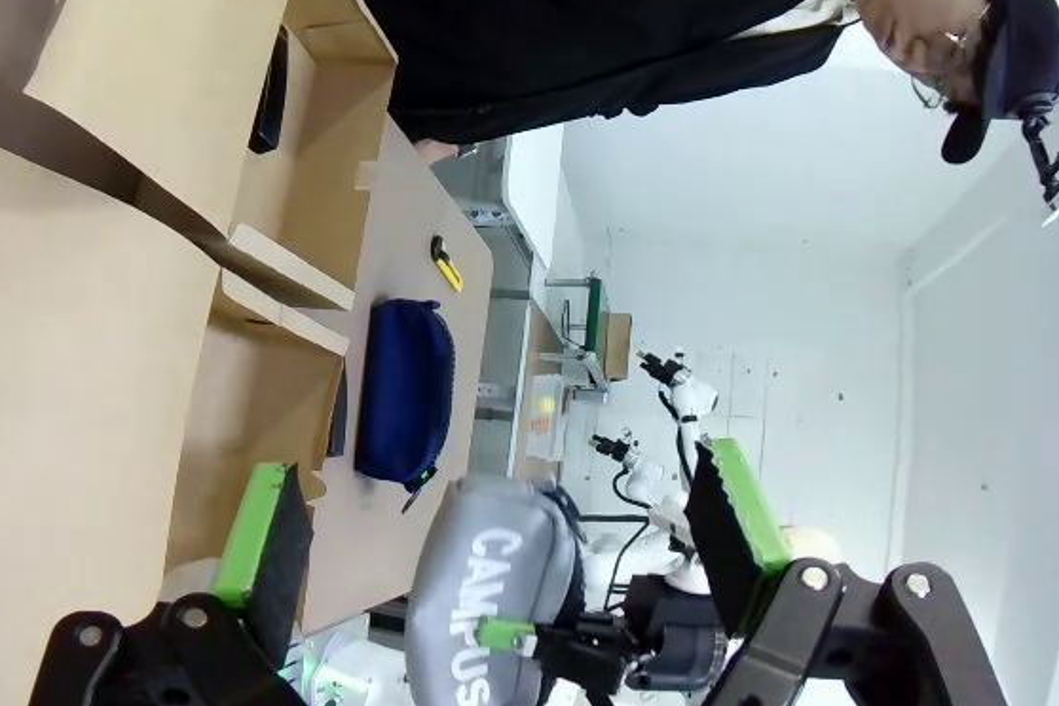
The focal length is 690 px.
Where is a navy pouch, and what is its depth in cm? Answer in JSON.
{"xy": [412, 357], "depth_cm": 82.5}
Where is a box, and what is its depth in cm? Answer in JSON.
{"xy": [71, 378], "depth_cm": 27.7}
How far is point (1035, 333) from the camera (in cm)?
205.9
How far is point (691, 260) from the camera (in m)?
4.08
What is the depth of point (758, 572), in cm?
9.9
